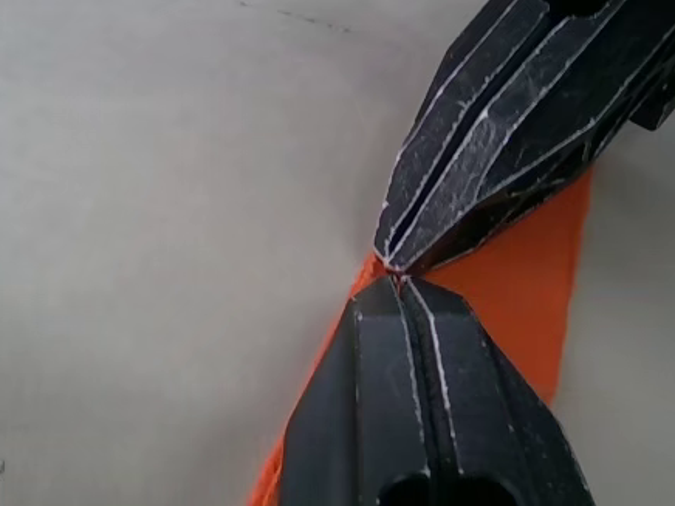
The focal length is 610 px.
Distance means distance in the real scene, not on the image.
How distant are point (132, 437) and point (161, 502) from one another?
0.011 metres

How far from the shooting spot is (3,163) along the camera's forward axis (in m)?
0.119

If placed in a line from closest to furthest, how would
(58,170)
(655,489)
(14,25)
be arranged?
(655,489) < (58,170) < (14,25)

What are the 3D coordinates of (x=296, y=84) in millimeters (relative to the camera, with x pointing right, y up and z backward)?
(-10, 40, -144)

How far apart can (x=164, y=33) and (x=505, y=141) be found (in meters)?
0.094

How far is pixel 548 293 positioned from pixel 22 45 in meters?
0.128

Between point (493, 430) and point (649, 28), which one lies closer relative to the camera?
point (493, 430)

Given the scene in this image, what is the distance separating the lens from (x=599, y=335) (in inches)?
4.30

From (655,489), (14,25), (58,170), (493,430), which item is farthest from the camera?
(14,25)

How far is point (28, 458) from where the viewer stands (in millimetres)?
87

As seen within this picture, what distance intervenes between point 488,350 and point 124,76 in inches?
4.25

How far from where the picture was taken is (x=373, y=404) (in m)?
0.064

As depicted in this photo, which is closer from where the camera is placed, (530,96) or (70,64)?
(530,96)

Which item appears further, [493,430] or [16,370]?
[16,370]

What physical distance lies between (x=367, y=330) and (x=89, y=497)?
0.152 ft

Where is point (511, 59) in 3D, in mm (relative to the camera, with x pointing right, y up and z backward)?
(30, 33, -103)

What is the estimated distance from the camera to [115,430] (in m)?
0.091

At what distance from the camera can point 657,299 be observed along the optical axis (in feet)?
0.377

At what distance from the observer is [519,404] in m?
0.065

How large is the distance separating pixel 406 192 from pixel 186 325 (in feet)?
0.143

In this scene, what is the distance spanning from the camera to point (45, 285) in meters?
0.104

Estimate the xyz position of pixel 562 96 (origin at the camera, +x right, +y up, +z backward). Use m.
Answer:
(0.036, 0.025, -0.097)

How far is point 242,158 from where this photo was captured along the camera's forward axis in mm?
127
